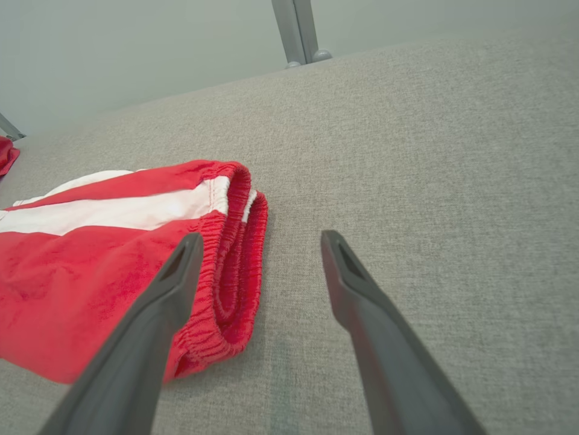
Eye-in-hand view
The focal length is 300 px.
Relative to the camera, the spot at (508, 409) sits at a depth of 0.125 metres.
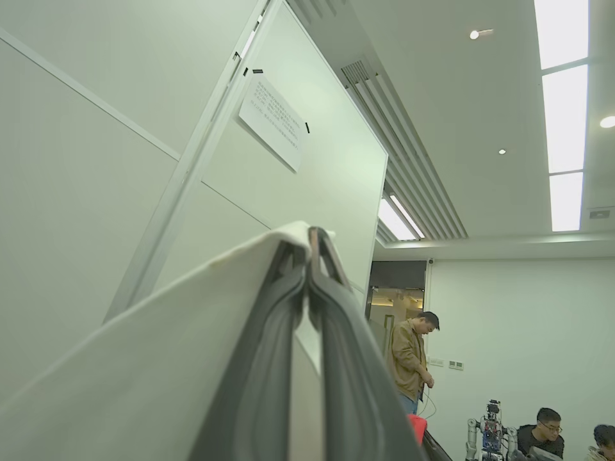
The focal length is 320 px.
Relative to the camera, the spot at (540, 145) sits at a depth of 2.507 metres.
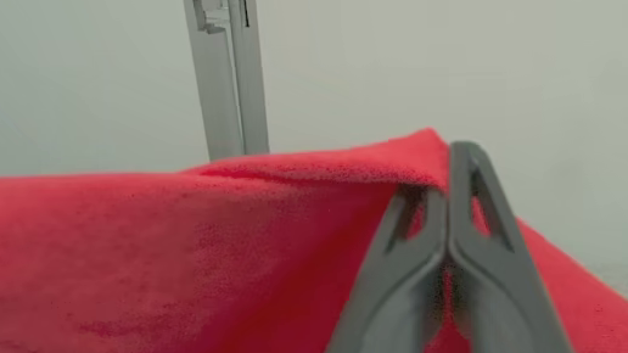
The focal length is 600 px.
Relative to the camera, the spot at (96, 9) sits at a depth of 0.663 metres.
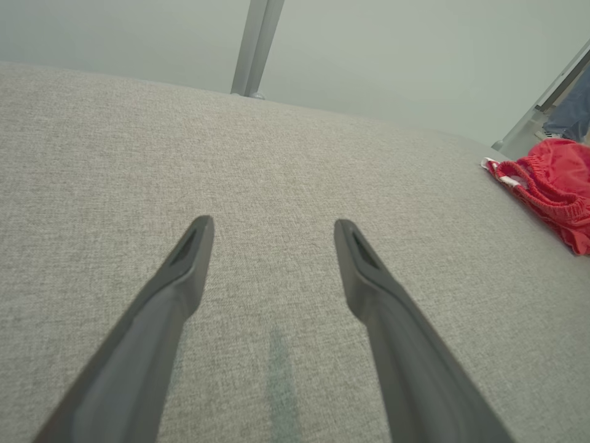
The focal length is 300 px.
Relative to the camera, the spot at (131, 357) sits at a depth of 0.057 metres.
